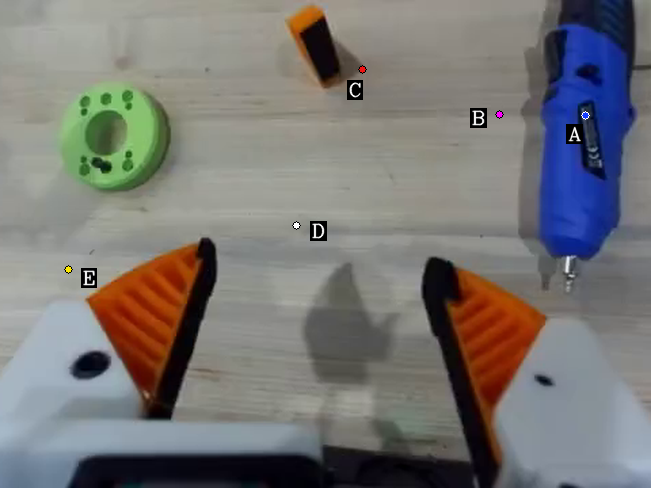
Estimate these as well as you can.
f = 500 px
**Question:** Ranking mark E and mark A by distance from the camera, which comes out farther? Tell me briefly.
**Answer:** As for mark E and mark A, the farther away is mark E.

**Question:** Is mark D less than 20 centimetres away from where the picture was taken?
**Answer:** No

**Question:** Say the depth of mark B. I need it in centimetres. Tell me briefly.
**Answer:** In camera coordinates, mark B has a depth of 36.0 centimetres.

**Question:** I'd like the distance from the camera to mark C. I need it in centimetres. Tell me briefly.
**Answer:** The z-distance from the camera to mark C is 38.1 centimetres.

